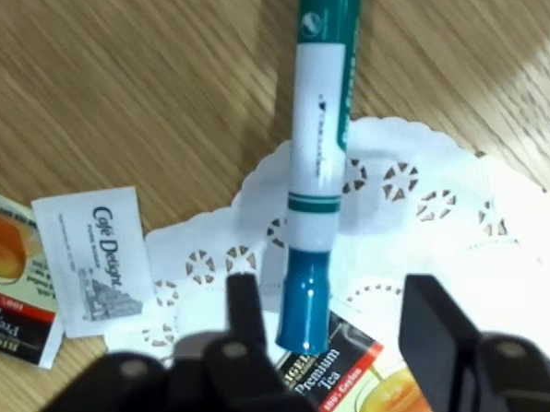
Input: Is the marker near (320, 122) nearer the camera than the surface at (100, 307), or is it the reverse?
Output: the marker near (320, 122)
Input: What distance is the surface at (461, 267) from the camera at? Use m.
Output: 0.248 meters
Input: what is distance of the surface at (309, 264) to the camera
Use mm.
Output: 228 millimeters
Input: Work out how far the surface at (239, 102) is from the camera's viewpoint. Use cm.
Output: 23.5 centimeters
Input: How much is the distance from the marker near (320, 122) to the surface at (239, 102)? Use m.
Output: 0.035 meters
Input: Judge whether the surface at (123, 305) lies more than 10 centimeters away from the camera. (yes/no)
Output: yes
